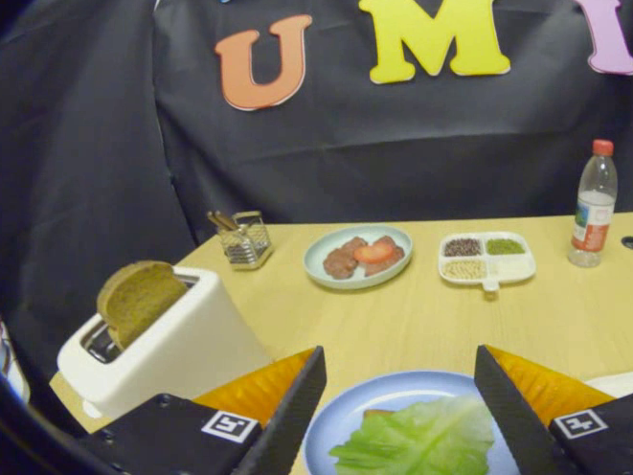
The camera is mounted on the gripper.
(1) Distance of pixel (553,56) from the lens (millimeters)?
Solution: It's about 453 mm away.
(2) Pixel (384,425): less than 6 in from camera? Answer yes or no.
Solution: no
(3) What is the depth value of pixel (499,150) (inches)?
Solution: That's 25.1 in.
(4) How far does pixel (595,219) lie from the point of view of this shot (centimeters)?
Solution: Roughly 31.8 cm.
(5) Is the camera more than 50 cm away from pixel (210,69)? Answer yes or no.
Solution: yes
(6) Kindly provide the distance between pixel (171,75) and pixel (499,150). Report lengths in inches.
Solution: About 43.5 in, straight-line.
